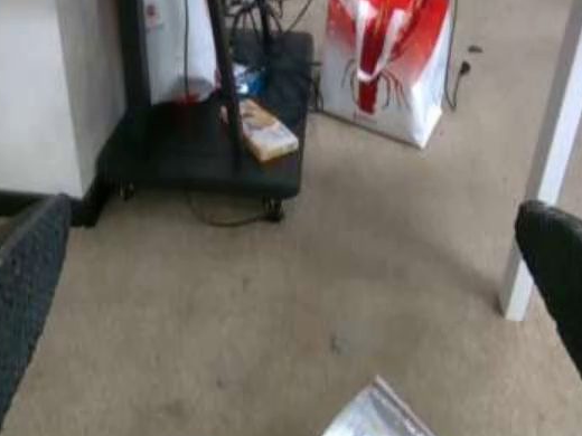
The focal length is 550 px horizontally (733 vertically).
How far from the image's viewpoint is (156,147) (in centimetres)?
113.0

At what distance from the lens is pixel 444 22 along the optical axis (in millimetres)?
1225

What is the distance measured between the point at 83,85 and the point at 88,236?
222 mm

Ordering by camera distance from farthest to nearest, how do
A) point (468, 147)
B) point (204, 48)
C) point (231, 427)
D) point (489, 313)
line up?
point (468, 147) > point (204, 48) > point (489, 313) > point (231, 427)

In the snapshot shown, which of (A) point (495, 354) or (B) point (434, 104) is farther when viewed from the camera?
(B) point (434, 104)

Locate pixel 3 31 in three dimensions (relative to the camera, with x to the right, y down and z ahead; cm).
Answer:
(-50.6, -24.6, 90.1)

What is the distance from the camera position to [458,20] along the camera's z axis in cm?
200.6

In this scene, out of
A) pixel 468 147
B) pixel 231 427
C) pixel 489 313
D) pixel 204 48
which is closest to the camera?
pixel 231 427

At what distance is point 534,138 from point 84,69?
1085 millimetres

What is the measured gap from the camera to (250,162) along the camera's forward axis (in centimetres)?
110.9

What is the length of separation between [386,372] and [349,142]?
0.586m

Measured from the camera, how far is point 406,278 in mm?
1010

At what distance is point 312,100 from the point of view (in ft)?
4.703

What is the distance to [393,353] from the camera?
2.892ft

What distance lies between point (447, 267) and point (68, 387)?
0.677 meters

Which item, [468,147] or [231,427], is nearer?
[231,427]

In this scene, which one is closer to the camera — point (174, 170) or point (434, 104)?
point (174, 170)

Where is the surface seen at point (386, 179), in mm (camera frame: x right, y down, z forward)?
(211, -66, 1241)

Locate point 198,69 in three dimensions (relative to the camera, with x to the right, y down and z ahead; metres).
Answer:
(-0.202, -0.241, 1.154)

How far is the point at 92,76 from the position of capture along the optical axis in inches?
40.70

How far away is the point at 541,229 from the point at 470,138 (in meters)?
1.341

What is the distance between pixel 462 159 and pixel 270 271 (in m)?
0.574

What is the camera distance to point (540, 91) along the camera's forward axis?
1.598 meters
